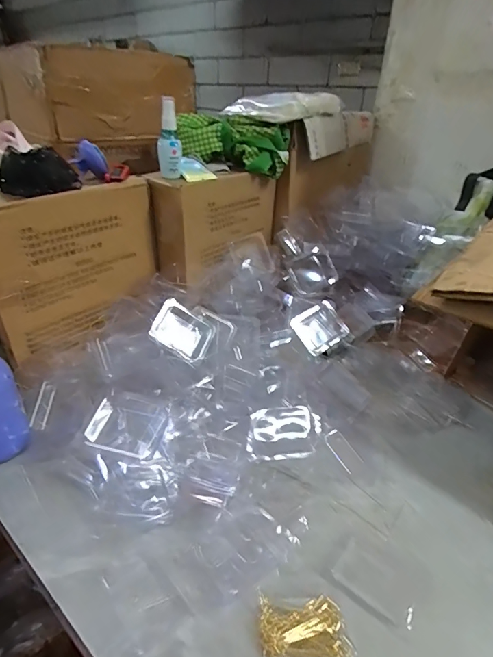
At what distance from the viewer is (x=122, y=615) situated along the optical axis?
347 mm

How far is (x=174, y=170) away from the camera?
2.255ft

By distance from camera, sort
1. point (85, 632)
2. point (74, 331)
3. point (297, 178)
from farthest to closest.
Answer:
point (297, 178)
point (74, 331)
point (85, 632)

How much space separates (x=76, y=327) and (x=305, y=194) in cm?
54.2

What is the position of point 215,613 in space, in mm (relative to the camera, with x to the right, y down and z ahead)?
(-28, 256, 352)

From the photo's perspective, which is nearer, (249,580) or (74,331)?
(249,580)

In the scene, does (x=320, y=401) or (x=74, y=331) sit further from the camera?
(x=74, y=331)

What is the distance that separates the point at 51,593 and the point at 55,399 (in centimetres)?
24.7

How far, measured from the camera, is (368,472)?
0.489 meters

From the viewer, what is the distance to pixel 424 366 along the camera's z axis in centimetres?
68.2

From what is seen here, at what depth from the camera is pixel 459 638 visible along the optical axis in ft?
1.110

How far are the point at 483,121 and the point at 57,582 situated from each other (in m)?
1.115

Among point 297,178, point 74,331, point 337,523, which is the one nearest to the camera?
point 337,523

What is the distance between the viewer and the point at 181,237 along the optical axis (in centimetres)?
69.2

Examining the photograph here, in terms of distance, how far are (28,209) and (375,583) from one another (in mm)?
599

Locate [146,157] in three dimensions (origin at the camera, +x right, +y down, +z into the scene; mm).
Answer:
(-225, -387, 888)

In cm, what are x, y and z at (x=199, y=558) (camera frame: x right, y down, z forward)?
(-4.7, 23.0, 39.2)

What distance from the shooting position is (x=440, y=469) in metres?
0.502

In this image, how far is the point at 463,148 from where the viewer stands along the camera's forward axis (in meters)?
0.920

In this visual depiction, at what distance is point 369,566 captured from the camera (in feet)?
1.267

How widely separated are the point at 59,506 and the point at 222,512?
18.3 cm

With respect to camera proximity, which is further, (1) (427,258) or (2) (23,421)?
(1) (427,258)

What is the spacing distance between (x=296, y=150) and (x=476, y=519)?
2.334ft
